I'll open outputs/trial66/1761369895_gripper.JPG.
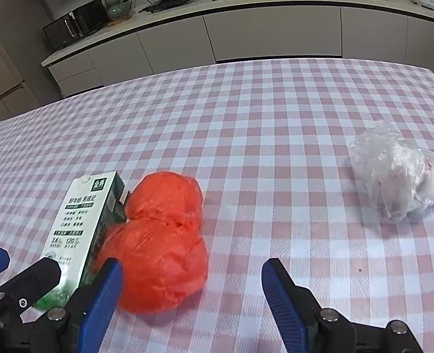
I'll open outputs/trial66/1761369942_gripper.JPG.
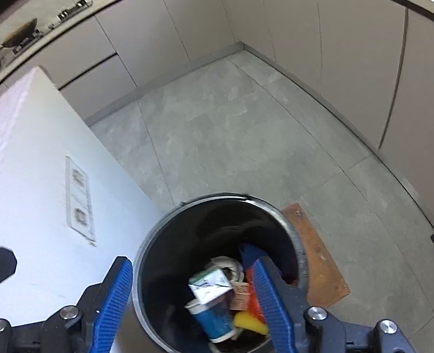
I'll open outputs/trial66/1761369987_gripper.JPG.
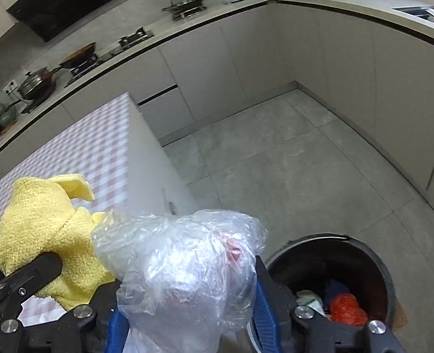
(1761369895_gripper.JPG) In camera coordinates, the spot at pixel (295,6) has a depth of 112.6 centimeters.
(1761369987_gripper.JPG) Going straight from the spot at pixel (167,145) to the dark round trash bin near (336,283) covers 177.3 centimeters.
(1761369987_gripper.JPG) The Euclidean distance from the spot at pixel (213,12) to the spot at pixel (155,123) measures 92.7 centimeters.
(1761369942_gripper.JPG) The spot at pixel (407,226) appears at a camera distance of 87.6 centimeters.
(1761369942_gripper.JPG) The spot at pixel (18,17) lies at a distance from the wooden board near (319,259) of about 248.2 centimeters.
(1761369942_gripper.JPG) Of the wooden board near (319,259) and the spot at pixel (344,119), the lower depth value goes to the wooden board near (319,259).
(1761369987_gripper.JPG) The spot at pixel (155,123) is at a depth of 188.4 centimeters.
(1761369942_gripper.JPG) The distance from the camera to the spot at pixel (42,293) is 23.2 centimeters.
